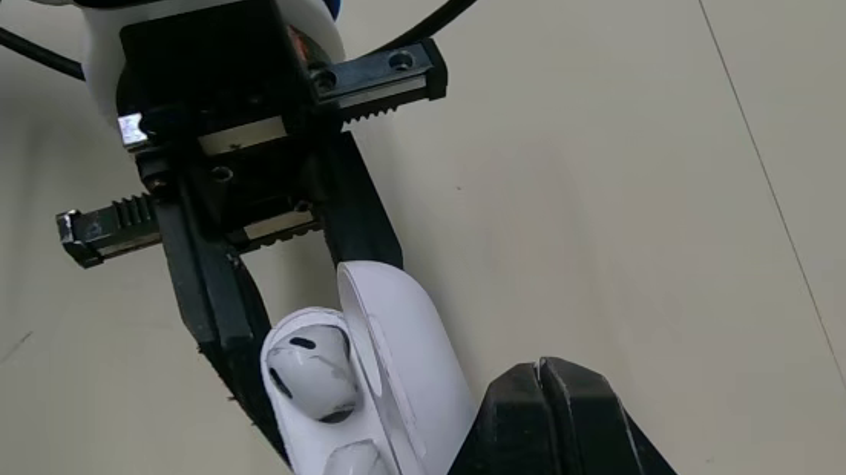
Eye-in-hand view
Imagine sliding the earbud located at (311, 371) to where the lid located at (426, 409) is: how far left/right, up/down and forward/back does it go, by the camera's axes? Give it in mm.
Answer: Right: 22 mm, then down: 5 mm, then back: 11 mm
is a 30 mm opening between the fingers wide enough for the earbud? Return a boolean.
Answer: True
